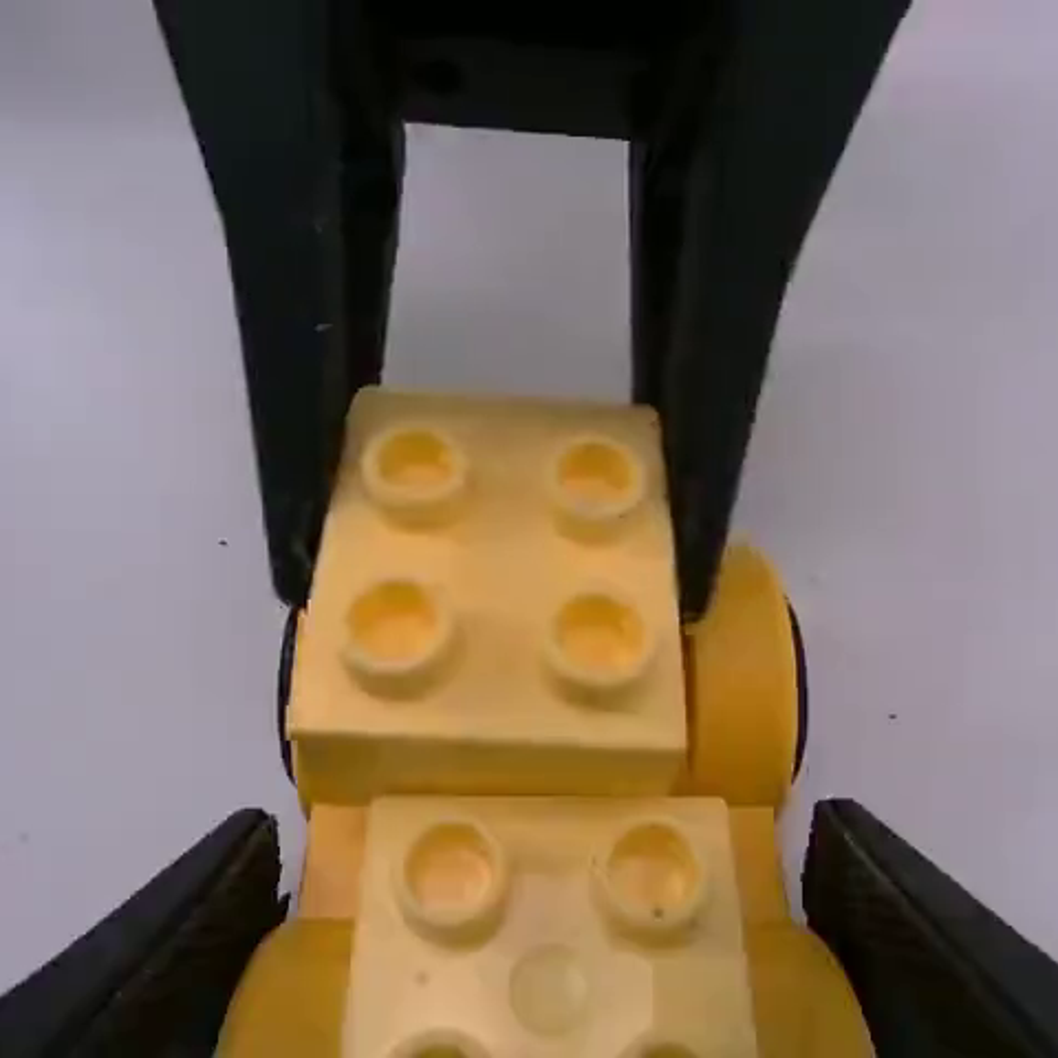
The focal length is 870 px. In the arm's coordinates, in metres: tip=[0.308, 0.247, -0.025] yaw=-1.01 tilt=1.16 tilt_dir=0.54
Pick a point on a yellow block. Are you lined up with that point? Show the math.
Yellow block: at (483, 598)
Spot straight below the gripper: (553, 856)
Error right in the image ≈ -0.008 m
Error up in the image ≈ 0.011 m
Image right, in the arm's axes = (cos(yaw), sin(yaw)) = (cos(-1.01), sin(-1.01)) = (0.532, -0.847)
Image up, in the arm's axes = (-sin(yaw), cos(yaw)) = (0.847, 0.532)
Move = error right × image right + error up × image up = -0.008 × (0.532, -0.847) + 0.011 × (0.847, 0.532) = (0.005, 0.013) m
New position = tip + move = (0.308, 0.247) + (0.005, 0.013) = (0.313, 0.260) m
Distance to move = √(0.005² + 0.013²) = 0.014 m
Lined up (within 0.02 m)? 0.014 < 0.02, so yes
